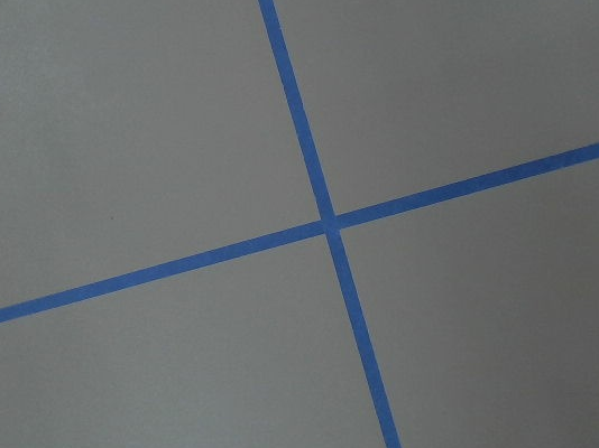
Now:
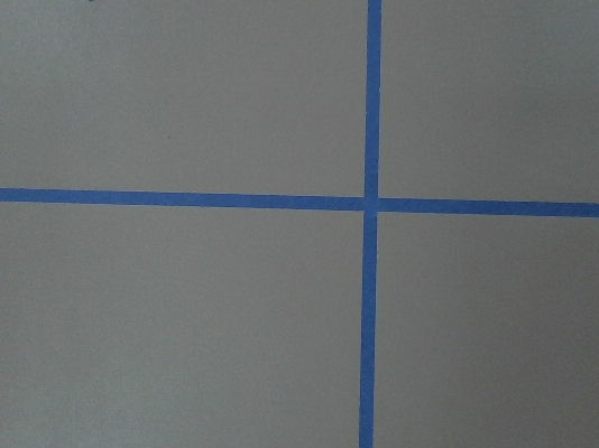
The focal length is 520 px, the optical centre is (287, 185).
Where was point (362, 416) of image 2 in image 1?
[387, 435]
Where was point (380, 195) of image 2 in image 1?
[336, 213]
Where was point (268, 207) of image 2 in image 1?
[230, 258]
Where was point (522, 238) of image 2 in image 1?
[490, 212]
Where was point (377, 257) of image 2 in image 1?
[352, 274]
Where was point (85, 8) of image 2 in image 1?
out of view
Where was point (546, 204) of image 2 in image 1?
[504, 171]
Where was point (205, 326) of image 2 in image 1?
[206, 393]
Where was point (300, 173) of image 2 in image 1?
[251, 214]
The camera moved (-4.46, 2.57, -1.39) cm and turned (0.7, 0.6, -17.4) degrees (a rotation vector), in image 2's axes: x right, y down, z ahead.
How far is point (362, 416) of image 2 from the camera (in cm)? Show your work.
In image 1: (387, 435)
Lens distortion: small
With the camera's turn undone = (387, 435) rotated by (-0.7, -0.6, 17.4) degrees = (301, 460)
Disparity in x = 301 − 362 = -61 px
Pixels from centre = 301 − 287 = 14 px
Depth = (focal length × move right − pixels from centre × move ahead) ÷ disparity = (520 × (-4.46) − 14 × (-1.39)) ÷ (-61) = (-2319.2 − (-19.46)) ÷ (-61) = -2299.74 ÷ (-61) = 37.7 cm
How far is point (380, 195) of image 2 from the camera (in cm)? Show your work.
In image 1: (336, 213)
Lens distortion: small
With the camera's turn undone = (336, 213) rotated by (-0.7, -0.6, 17.4) degrees = (319, 232)
Disparity in x = 319 − 380 = -61 px
Pixels from centre = 319 − 287 = 32 px
Depth = (focal length × move right − pixels from centre × move ahead) ÷ disparity = (520 × (-4.46) − 32 × (-1.39)) ÷ (-61) = (-2319.2 − (-44.48)) ÷ (-61) = -2274.72 ÷ (-61) = 37.3 cm
